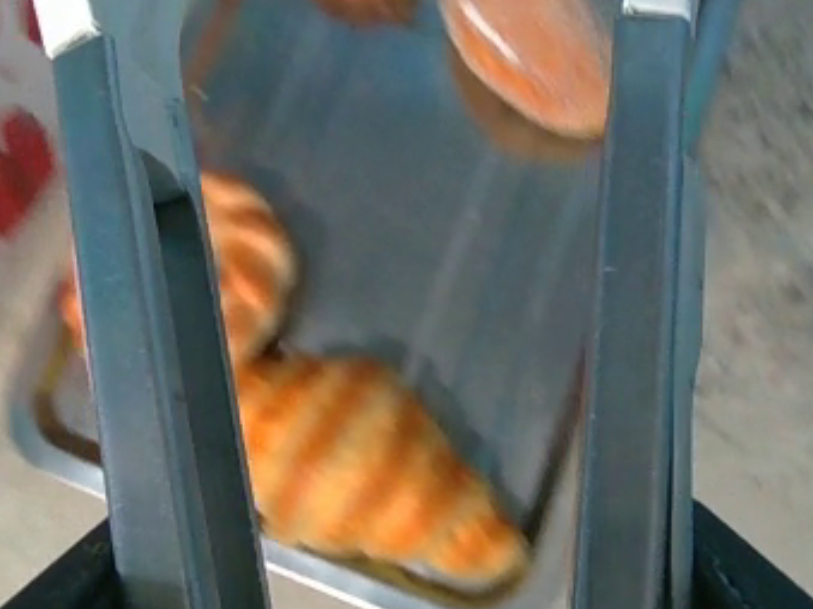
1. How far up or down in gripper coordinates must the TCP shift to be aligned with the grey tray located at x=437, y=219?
The up/down move of the end effector in its own frame that lines it up with the grey tray located at x=437, y=219 is 13 cm down.
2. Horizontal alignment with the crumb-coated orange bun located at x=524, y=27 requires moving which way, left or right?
To grasp the crumb-coated orange bun located at x=524, y=27, the jaws have to slide right.
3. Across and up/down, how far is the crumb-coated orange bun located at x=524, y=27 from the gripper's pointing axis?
The in-plane displacement from the gripper axis to the crumb-coated orange bun located at x=524, y=27 amounts to 5 cm to the right and 4 cm down.
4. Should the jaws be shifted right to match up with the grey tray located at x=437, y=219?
Yes
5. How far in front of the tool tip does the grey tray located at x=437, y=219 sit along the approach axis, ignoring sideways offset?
Along the gripper's pointing direction, the grey tray located at x=437, y=219 lies ahead of the fingertips by 33 cm.
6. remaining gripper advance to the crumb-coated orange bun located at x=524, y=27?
Along the gripper's pointing direction, the crumb-coated orange bun located at x=524, y=27 lies ahead of the fingertips by 34 cm.
